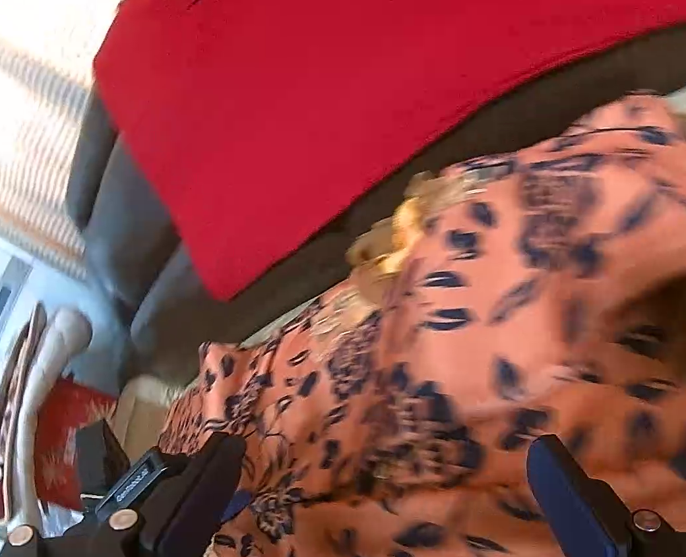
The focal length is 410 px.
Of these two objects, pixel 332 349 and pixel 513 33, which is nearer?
pixel 513 33

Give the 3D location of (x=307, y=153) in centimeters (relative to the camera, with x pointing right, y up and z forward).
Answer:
(-3.8, 12.9, 40.3)

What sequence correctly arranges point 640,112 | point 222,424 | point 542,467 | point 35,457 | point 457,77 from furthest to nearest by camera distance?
point 35,457
point 222,424
point 457,77
point 640,112
point 542,467

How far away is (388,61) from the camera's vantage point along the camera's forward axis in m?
0.312

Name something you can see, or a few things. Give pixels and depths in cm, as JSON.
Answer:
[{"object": "small red cushion", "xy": [68, 438], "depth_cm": 72.7}, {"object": "large red cushion", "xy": [405, 21], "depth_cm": 28.6}]

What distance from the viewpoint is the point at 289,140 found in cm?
40.7

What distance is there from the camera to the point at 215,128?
1.509 feet

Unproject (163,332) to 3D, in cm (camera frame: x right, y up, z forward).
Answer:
(-36.9, -10.5, 76.8)

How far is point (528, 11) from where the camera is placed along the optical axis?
23.2 centimetres

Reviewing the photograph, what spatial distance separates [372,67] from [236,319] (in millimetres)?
434

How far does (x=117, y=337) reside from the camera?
924 millimetres

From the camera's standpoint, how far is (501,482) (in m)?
0.163

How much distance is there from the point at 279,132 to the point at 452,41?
206mm

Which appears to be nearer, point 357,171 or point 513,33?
point 513,33

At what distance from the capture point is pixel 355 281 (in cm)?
40.4

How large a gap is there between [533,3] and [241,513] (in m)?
0.536

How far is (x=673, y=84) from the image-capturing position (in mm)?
198

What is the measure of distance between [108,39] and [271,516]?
2.276ft
